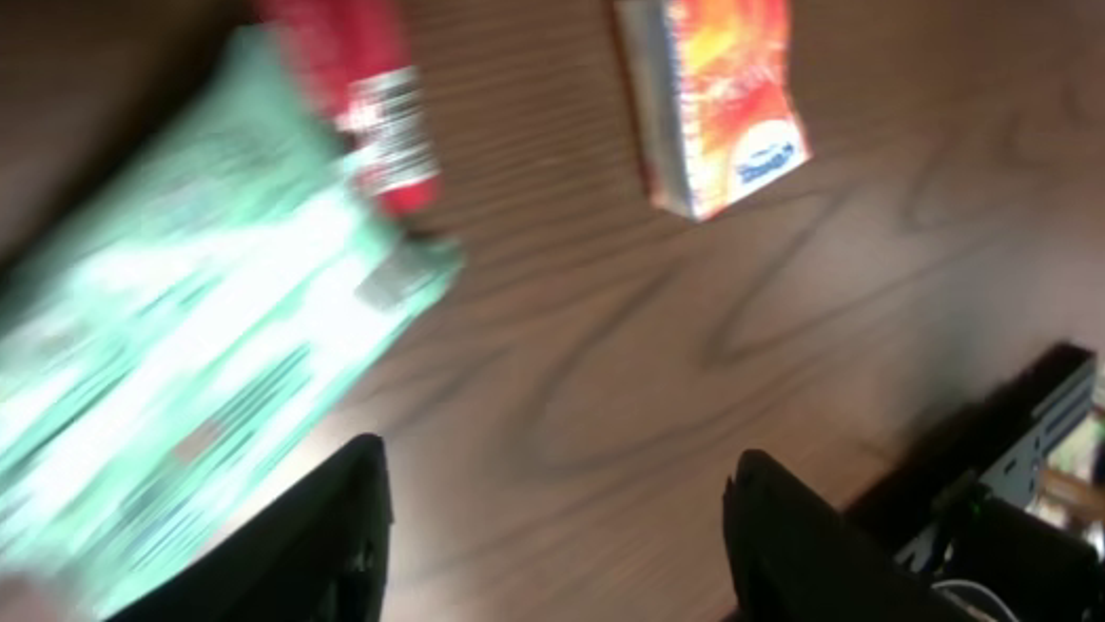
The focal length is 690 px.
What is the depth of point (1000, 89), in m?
0.37
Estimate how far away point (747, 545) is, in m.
0.09
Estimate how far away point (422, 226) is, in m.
0.20
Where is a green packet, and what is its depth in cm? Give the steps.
Pixel: (89, 429)
Edges: (33, 255), (261, 478)
Size in the image = sqrt((261 - 33)^2 + (478 - 255)^2) = 319 px
Real size ≈ 7.0 cm
Depth = focal length * real size / size in the image = 690 * 7.0 / 319 = 15.1 cm
